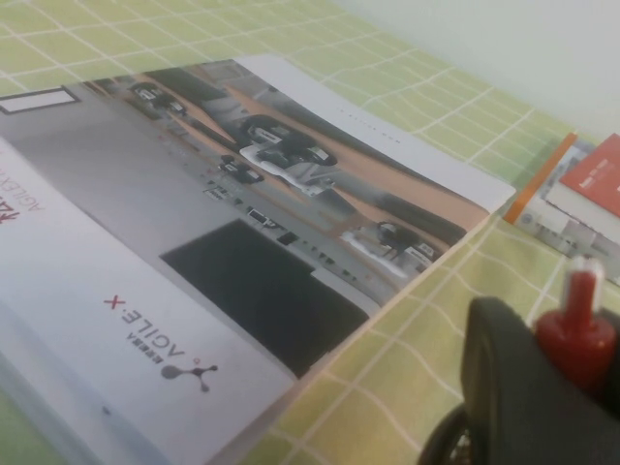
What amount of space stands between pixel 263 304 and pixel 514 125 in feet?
1.379

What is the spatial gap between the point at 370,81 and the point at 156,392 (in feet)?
1.383

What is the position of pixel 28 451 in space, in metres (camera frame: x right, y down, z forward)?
(-0.090, 0.070, 0.193)

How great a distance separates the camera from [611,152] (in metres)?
0.482

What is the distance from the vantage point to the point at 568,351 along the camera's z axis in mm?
83

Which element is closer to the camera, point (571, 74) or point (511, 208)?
point (511, 208)

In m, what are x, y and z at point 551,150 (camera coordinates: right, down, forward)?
(0.229, -0.081, 0.541)

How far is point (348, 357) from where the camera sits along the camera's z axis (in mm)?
263

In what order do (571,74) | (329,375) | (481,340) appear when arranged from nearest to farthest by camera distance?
(481,340)
(329,375)
(571,74)

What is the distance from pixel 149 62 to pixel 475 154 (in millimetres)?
269

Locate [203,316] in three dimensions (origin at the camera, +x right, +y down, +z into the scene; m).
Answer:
(-0.037, 0.029, 0.219)

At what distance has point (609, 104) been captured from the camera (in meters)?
0.585

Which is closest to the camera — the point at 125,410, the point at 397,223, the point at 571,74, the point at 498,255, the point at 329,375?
the point at 125,410

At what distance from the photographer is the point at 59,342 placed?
0.195 metres

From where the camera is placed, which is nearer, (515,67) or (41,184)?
(41,184)

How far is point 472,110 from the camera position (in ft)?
1.846

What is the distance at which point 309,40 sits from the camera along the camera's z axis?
0.586 meters

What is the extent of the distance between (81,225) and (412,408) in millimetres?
159

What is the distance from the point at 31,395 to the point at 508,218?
326 mm

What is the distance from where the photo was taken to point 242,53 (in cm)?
51.0

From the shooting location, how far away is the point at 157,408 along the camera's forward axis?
0.603ft

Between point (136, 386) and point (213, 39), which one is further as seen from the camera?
point (213, 39)

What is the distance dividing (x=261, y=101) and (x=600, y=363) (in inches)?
13.02
